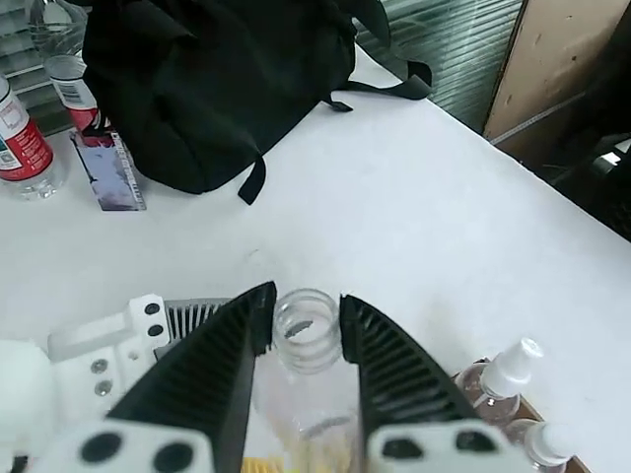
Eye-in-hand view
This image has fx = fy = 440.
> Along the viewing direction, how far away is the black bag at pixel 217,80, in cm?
49.4
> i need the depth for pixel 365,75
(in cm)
66.6
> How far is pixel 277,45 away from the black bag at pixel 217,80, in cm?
10.7
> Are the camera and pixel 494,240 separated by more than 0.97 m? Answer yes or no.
No
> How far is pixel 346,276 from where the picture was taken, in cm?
45.6
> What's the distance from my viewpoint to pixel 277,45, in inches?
21.8
